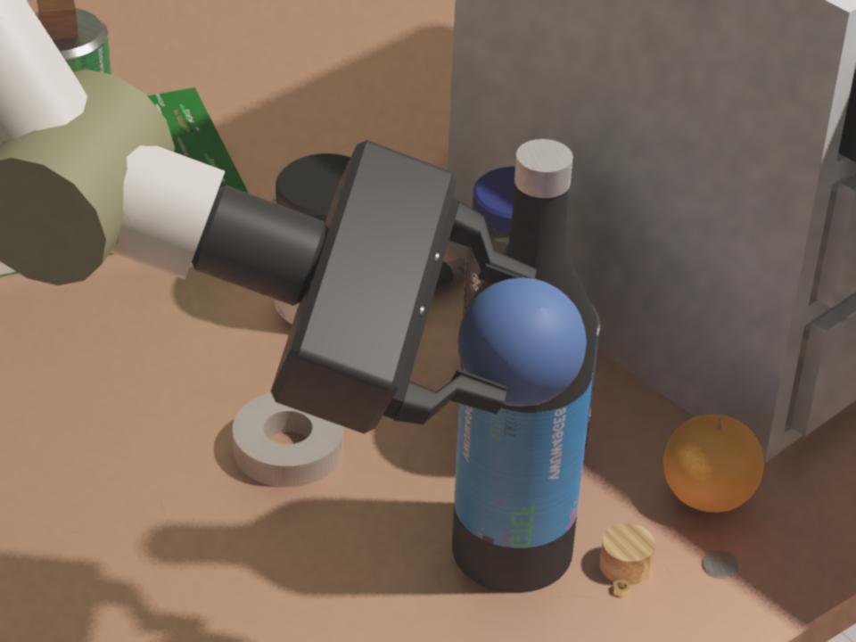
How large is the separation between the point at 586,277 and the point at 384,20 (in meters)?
0.438

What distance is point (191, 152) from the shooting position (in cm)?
156.4

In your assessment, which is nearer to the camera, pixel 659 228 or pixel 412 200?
pixel 412 200

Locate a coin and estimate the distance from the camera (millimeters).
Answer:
(720, 564), 1282 millimeters

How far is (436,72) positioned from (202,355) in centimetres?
39.5

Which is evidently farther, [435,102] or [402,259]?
[435,102]

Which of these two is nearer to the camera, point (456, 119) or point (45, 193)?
point (45, 193)

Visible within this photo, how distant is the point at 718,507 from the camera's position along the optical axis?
129.7 cm

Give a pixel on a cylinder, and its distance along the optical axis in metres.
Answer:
(627, 553), 1.261 metres

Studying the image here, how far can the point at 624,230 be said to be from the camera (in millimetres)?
1360

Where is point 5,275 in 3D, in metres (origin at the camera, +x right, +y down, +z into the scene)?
(-0.303, -0.033, 1.480)

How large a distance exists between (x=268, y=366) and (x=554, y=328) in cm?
42.4

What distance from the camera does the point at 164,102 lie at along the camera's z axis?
1613mm

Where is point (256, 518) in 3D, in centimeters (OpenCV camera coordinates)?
(-10.8, 12.5, 130.4)

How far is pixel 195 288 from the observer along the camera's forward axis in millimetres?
1477

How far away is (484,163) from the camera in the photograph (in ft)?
4.733

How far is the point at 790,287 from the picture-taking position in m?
1.265

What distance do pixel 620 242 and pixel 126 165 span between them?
0.455m

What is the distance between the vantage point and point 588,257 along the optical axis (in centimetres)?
140.1
